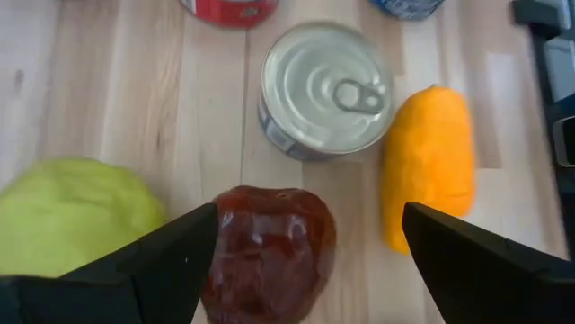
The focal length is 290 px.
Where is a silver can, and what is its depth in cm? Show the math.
Location: (328, 90)
Endpoints: (260, 91), (392, 91)
Apparent size = 392 - 260 = 132 px
Actual size ≈ 8.3 cm
Distance = focal length · actual size / apparent size = 290 · 8.3 / 132 = 18.2 cm
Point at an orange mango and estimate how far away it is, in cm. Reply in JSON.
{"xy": [429, 162], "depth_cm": 18.0}
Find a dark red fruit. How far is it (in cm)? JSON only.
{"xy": [269, 247], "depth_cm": 11.6}
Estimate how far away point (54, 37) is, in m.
0.184
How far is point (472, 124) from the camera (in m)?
0.248
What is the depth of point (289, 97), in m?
0.167
